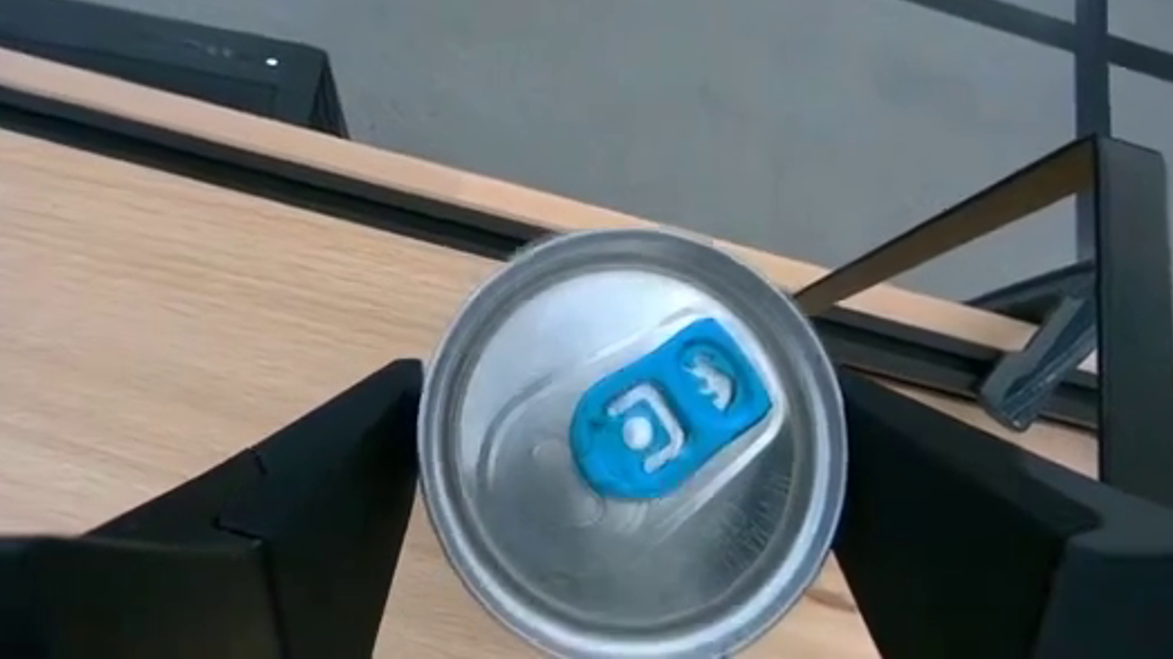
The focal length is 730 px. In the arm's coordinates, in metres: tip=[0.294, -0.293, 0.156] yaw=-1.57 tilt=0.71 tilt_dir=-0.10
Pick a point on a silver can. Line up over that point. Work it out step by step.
Silver can: at (633, 420)
Spot straight below the gripper: (617, 381)
Gap right in the picture ≈ -0.001 m
Gap up in the picture ≈ -0.008 m
Picture right, in the arm's axes = (cos(yaw), sin(yaw)) = (cos(-1.57), sin(-1.57)) = (0.001, -1.000)
Picture up, in the arm's axes = (-sin(yaw), cos(yaw)) = (1.000, 0.001)
Move = gap right · picture right + gap up · picture up = -0.001 · (0.001, -1.000) + (-0.008) · (1.000, 0.001) = (-0.008, 0.001) m
New position = tip + move = (0.294, -0.293) + (-0.008, 0.001) = (0.286, -0.292) m
Distance to move = √((-0.008)² + 0.001²) = 0.008 m
Already lined up (within 0.02 m)? 0.008 < 0.02, so yes
